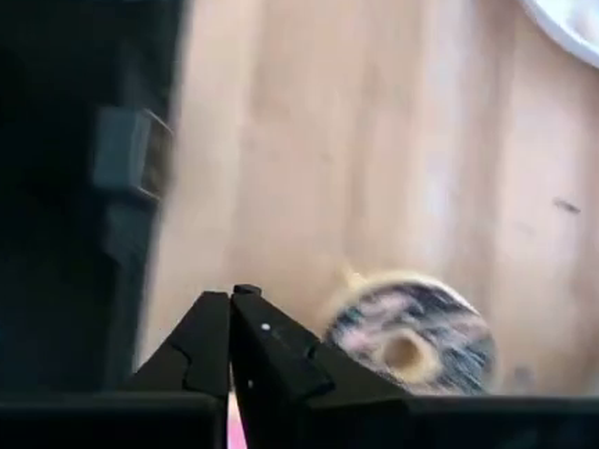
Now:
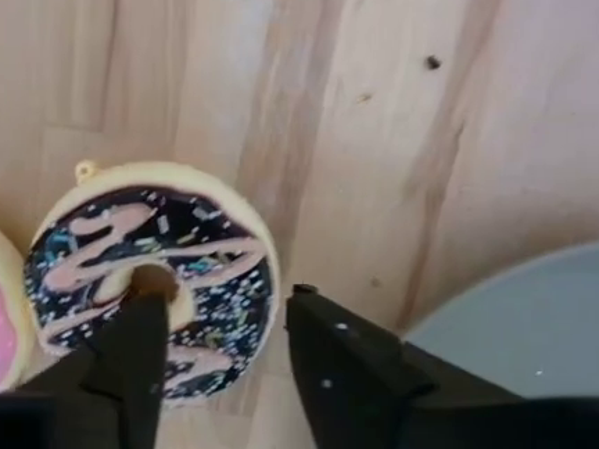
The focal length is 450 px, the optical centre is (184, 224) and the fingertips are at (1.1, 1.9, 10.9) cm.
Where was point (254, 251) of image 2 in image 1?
[480, 325]
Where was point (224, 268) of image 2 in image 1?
[463, 336]
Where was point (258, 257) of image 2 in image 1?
[484, 329]
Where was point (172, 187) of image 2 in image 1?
[418, 284]
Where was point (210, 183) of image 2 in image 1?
[437, 281]
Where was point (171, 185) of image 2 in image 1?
[416, 282]
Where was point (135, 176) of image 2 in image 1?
[391, 277]
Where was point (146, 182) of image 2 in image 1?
[400, 280]
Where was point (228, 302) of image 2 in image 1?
[467, 359]
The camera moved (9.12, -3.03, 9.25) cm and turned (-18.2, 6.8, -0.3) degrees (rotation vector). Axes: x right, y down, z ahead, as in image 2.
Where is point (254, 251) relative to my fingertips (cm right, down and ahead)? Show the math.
Same point in image 1: (480, 325)
Lens distortion: small
Without the rotation = (480, 325) rotated by (18.2, -6.8, 0.3) degrees = (404, 180)
Disparity in x = 404 - 254 = 150 px
Pixels from centre = 404 - 184 = 220 px
Depth = (focal length * move right - pixels from centre * move ahead) / disparity = (450 * 9.12 - 220 * 9.25) / 150 = (4104 - 2035) / 150 = 2069 / 150 = 13.8 cm
Right of the camera = (x - centre x) * depth / focal length = (254 - 184) * 13.8 / 450 = 2.1 cm
Down from the camera = (y - centre y) * depth / focal length = (251 - 224) * 13.8 / 450 = 0.8 cm
Offset = (right, down, depth) - fingertips = (2.1, 0.8, 13.8) - (1.1, 1.9, 10.9) = (1.0, -1.1, 2.9) cm
If I closed now, would that point be between the fingertips? no
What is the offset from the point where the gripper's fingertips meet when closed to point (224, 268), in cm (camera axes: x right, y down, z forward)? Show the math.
Same point in image 1: (463, 336)
Lens distortion: small
Without the rotation = (463, 336) rotated by (18.2, -6.8, 0.3) degrees = (387, 189)
Disparity in x = 387 - 224 = 163 px
Pixels from centre = 387 - 184 = 203 px
Depth = (focal length * move right - pixels from centre * move ahead) / disparity = (450 * 9.12 - 203 * 9.25) / 163 = (4104 - 1877.75) / 163 = 2226.25 / 163 = 13.7 cm
Right of the camera = (x - centre x) * depth / focal length = (224 - 184) * 13.7 / 450 = 1.2 cm
Down from the camera = (y - centre y) * depth / focal length = (268 - 224) * 13.7 / 450 = 1.3 cm
Offset = (right, down, depth) - fingertips = (1.2, 1.3, 13.7) - (1.1, 1.9, 10.9) = (0.1, -0.6, 2.8) cm
If I closed now, would that point be between the fingertips? no
